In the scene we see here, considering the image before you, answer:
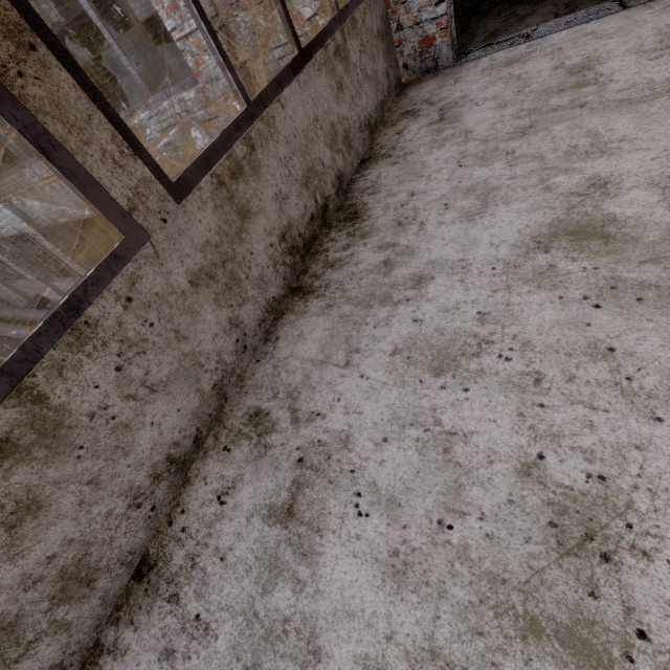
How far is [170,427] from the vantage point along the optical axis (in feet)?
4.97

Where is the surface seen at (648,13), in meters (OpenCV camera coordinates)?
(2.33, -2.39, 2.48)

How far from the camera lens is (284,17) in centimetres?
201

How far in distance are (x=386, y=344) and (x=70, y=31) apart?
23.3 m

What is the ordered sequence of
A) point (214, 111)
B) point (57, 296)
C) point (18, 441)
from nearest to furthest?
1. point (18, 441)
2. point (214, 111)
3. point (57, 296)

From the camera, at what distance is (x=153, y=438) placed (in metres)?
1.45

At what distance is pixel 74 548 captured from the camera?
1221mm

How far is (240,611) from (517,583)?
91 centimetres

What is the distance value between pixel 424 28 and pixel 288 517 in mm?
4175

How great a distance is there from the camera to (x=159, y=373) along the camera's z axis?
145 cm

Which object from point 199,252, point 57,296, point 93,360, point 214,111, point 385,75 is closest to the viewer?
point 93,360

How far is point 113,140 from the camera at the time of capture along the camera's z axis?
1240 mm

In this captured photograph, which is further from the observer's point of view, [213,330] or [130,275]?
[213,330]

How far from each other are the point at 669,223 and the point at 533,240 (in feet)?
1.62

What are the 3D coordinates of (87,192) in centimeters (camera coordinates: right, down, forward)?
(-88, -51, 119)

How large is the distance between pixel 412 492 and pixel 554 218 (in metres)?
1.48

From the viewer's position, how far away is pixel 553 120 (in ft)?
7.06

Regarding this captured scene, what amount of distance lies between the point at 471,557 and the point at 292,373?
1.07 metres

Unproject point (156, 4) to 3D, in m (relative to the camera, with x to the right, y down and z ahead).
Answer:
(-1.92, -3.56, 3.61)

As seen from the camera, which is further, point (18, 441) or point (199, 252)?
point (199, 252)

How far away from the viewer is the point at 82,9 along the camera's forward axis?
1422 cm

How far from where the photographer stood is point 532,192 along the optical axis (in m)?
1.84

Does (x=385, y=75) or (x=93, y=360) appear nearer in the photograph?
(x=93, y=360)
